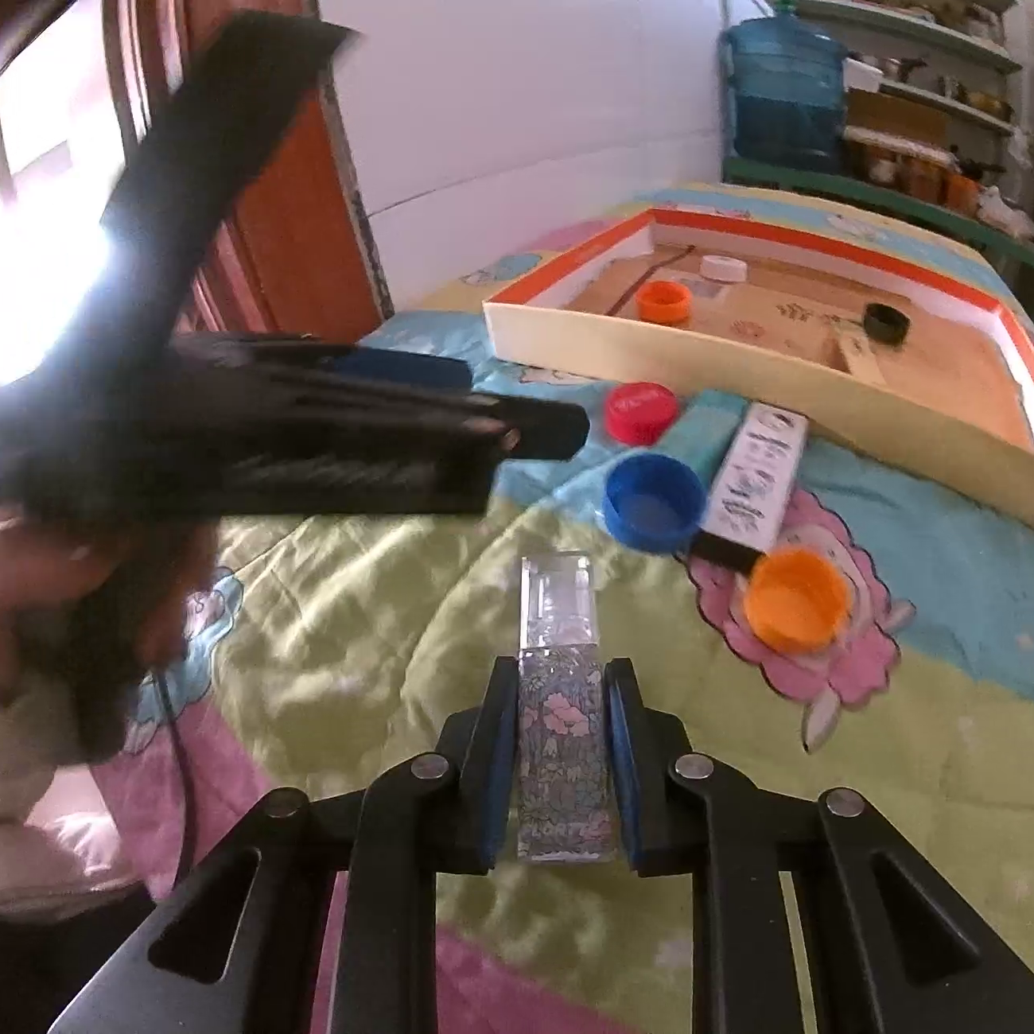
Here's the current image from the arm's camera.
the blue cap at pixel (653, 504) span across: 2.9 centimeters
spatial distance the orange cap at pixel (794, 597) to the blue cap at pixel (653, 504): 5.1 centimeters
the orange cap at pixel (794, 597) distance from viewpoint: 13.2 centimeters
